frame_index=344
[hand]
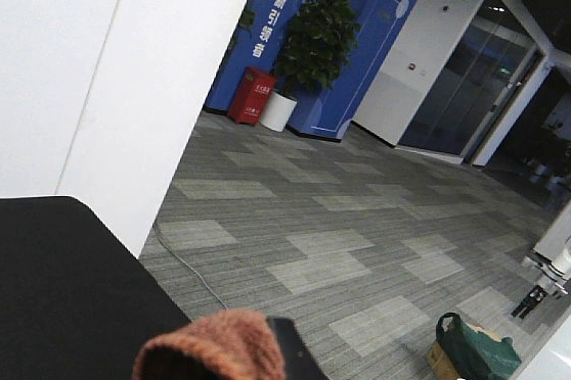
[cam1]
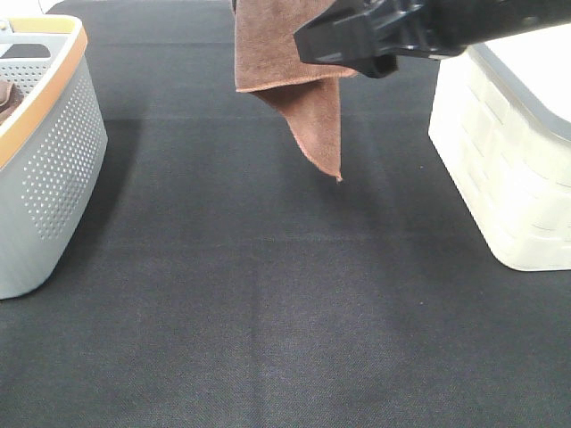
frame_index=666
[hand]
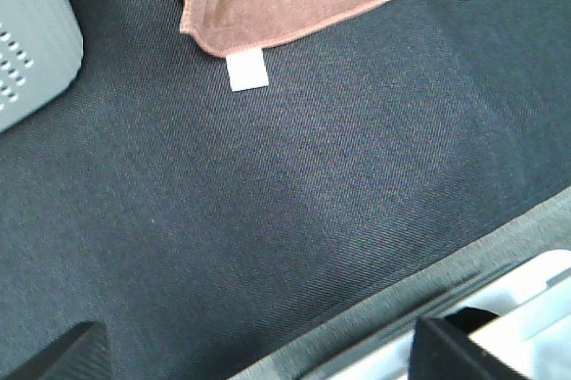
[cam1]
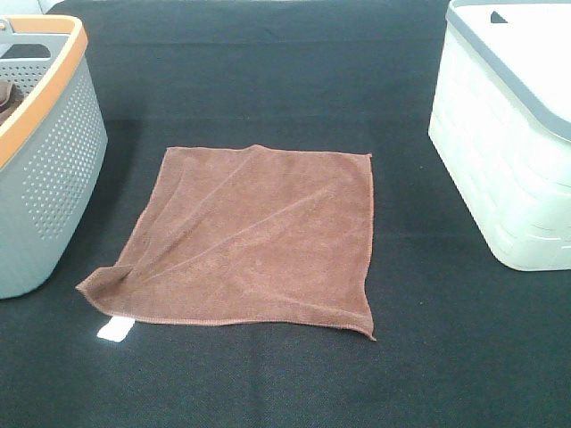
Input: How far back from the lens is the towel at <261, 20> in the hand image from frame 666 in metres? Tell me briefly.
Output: Close to 0.36 meters.
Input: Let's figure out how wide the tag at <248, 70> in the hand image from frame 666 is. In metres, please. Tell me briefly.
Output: Probably around 0.03 meters.
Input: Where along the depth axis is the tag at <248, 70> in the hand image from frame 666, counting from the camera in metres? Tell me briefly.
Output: Roughly 0.36 meters from the viewpoint.
